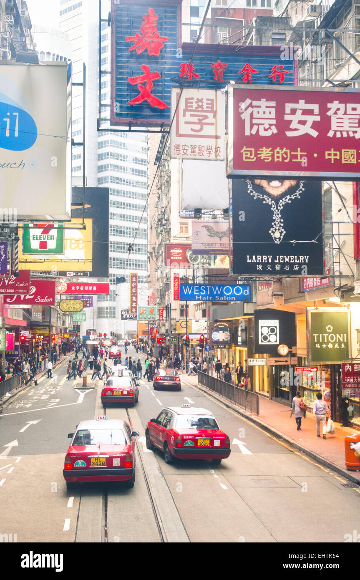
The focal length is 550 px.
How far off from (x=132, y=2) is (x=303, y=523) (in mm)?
16559

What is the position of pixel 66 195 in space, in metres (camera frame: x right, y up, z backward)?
(-3.03, 2.53, -14.80)

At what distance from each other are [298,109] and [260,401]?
23505mm

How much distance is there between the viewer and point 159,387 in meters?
36.6

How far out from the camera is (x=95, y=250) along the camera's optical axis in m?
26.7

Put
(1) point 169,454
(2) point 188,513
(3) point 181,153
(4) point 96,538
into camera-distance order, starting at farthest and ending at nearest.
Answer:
(1) point 169,454 > (3) point 181,153 > (2) point 188,513 > (4) point 96,538

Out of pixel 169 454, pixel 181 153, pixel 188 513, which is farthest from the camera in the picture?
pixel 169 454

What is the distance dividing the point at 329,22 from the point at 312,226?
29.8 feet

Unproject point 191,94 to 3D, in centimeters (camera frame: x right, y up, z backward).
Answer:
(28, 465, -1318)

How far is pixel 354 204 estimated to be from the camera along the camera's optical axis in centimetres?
1711

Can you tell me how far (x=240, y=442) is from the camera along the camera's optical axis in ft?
60.7

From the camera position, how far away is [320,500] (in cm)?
1155

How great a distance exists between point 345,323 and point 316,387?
5894 mm

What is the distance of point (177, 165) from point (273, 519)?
189 ft

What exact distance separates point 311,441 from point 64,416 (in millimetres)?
10640

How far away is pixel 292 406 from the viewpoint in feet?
70.5

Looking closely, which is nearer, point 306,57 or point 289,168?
point 289,168

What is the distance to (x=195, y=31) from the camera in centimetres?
6078

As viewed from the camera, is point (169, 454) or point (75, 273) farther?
point (75, 273)

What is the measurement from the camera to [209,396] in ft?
112

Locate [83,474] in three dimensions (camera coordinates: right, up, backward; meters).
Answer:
(-2.00, -3.80, -11.41)

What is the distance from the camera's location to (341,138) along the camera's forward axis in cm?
886

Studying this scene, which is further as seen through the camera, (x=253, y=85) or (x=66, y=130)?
(x=66, y=130)
